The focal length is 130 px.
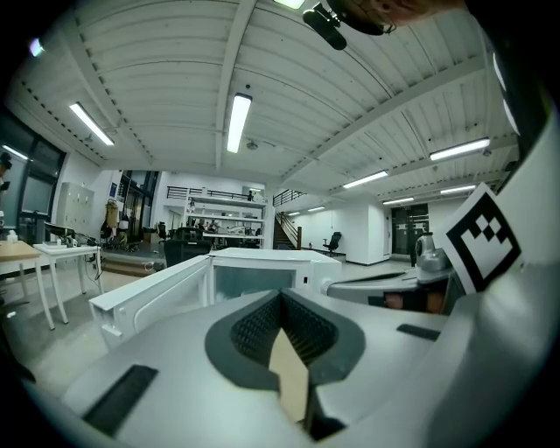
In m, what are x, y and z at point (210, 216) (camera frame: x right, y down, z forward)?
(-1.574, -0.168, 2.800)

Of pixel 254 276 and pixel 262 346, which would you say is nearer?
pixel 262 346

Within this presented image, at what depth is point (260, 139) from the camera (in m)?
2.184

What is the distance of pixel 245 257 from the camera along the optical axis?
42.2 centimetres

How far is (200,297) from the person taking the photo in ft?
1.103

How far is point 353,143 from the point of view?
7.185 ft

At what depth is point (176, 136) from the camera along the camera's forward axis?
191.3 cm

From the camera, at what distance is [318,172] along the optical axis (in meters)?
3.524

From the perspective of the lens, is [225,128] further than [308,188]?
No

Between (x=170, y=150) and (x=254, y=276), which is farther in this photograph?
(x=170, y=150)

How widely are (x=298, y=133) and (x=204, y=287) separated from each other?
2638 mm

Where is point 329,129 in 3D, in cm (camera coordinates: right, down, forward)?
(87.5, -166.8, 193.6)

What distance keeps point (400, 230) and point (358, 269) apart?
322.1 centimetres

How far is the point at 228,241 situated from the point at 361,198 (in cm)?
509.2

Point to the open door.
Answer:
[154, 301]

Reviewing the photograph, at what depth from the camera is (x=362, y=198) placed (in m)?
4.732

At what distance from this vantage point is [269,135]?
86.20 inches

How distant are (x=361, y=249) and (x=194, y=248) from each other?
213.36 inches
